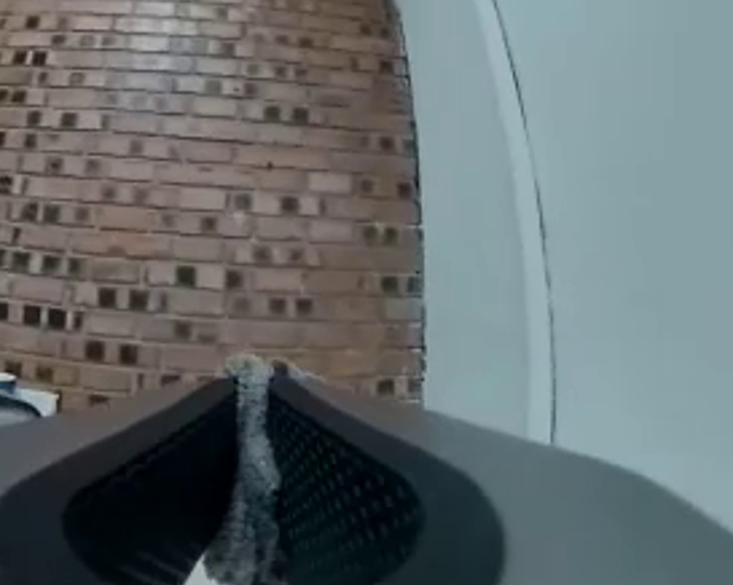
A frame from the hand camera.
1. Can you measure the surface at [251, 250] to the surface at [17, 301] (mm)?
530 millimeters.
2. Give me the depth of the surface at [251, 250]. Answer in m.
0.847 meters.
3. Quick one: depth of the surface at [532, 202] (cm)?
61.8 centimeters.
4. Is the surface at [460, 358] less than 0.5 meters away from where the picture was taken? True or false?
False.
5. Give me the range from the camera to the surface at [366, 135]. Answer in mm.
940 millimeters.
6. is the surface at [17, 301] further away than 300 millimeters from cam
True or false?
True.
